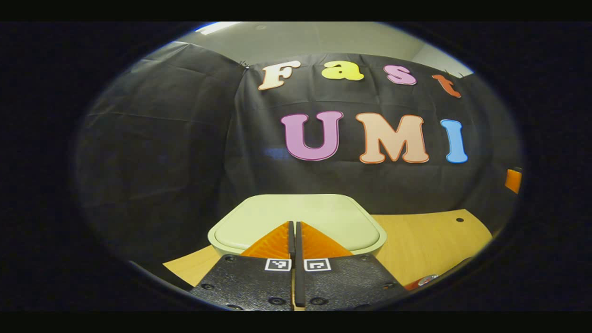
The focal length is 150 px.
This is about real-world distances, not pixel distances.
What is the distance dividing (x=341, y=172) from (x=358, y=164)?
9.3 centimetres

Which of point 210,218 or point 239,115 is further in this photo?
point 239,115

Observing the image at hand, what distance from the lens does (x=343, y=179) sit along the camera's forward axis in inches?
27.21

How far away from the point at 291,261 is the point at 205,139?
782 millimetres

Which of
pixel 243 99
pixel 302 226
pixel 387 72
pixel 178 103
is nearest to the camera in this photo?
pixel 302 226

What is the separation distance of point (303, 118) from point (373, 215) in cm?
66.6

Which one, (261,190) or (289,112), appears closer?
(289,112)

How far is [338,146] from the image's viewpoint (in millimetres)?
662

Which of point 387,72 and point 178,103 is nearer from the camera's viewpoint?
point 178,103

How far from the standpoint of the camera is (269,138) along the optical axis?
79.3 centimetres

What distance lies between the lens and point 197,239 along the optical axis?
0.567 metres

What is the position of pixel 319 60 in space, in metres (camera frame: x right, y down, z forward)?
(0.155, -0.791, 0.732)

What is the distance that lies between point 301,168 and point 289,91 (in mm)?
504

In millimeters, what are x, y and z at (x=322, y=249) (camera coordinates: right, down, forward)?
(18, 65, 86)

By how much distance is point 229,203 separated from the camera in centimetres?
83.9

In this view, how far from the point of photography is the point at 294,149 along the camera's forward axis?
0.751 meters

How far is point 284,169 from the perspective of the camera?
803 millimetres

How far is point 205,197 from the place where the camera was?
66.8cm

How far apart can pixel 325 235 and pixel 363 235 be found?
52mm

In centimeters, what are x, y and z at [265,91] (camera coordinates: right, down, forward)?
(-18.6, -53.0, 80.1)

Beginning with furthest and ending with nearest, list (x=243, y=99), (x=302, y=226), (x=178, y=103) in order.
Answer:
(x=243, y=99) > (x=178, y=103) > (x=302, y=226)

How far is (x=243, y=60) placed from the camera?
0.918m

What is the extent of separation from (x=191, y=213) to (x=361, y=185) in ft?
2.773
